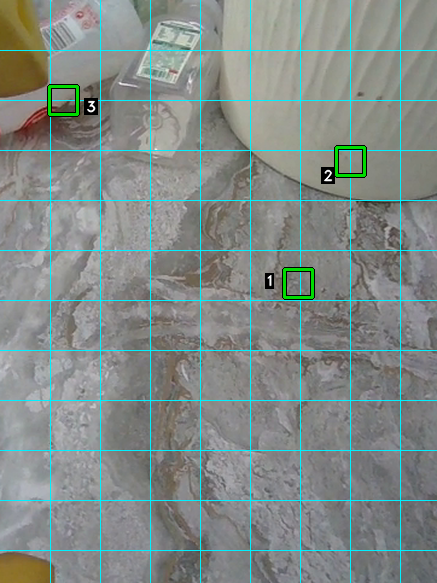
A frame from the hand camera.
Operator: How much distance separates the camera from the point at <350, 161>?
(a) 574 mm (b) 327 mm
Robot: b
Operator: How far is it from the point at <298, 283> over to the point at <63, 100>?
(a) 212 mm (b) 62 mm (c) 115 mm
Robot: a
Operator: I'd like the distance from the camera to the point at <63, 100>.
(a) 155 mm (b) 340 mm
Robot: b
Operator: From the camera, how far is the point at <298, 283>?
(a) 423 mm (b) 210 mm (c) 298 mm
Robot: c
